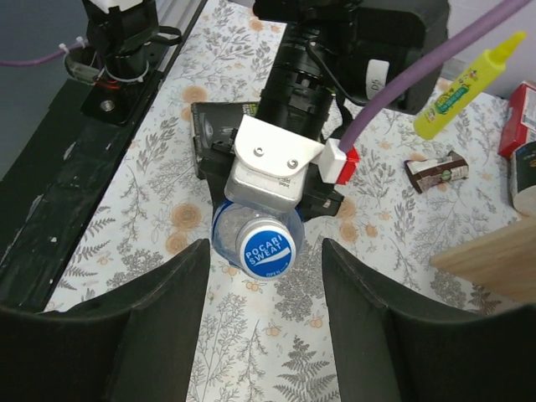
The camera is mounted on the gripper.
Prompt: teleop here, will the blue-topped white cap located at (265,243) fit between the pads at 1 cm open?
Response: No.

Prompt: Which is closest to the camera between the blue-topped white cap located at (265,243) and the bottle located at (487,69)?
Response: The blue-topped white cap.

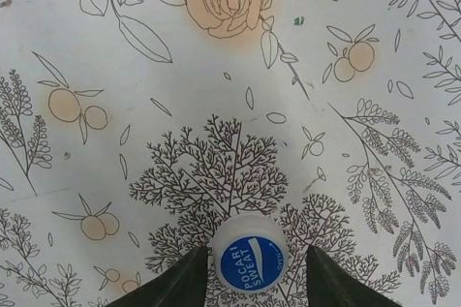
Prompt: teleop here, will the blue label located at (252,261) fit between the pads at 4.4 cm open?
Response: Yes.

